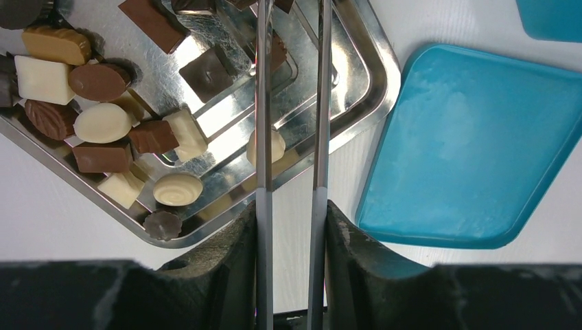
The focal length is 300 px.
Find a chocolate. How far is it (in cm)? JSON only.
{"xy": [99, 82], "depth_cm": 19.4}
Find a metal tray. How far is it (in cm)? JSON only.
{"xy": [366, 71], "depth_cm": 22.9}
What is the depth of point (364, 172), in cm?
27.1
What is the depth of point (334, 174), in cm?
26.8
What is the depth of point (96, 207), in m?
0.25
